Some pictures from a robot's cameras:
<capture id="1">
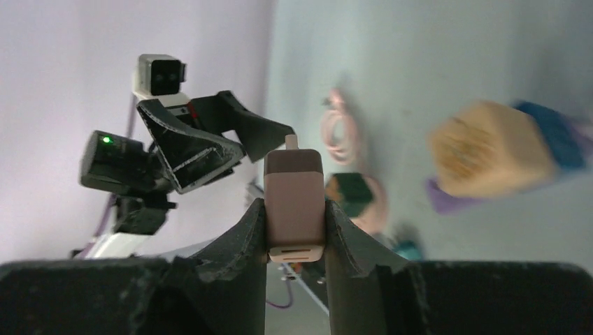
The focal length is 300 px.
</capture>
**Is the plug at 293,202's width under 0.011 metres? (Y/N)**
N.

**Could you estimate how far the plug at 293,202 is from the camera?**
0.126 metres.

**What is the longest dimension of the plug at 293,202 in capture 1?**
0.060 metres.

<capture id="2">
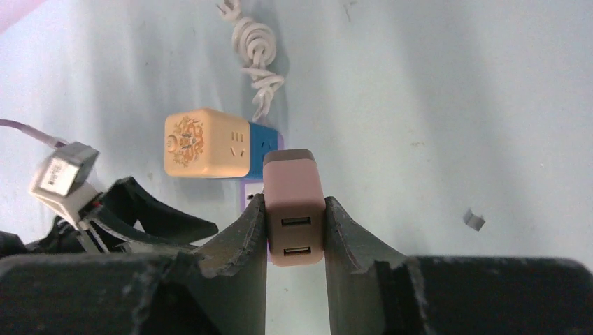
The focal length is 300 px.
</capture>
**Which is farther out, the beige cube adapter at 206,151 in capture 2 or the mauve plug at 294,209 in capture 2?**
The beige cube adapter.

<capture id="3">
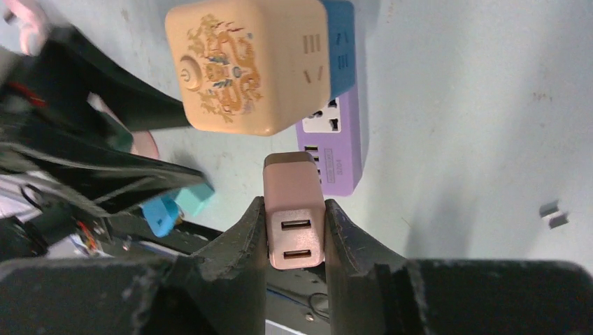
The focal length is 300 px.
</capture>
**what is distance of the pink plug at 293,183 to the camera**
0.133 metres.

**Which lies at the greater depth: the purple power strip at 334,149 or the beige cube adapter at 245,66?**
The purple power strip.

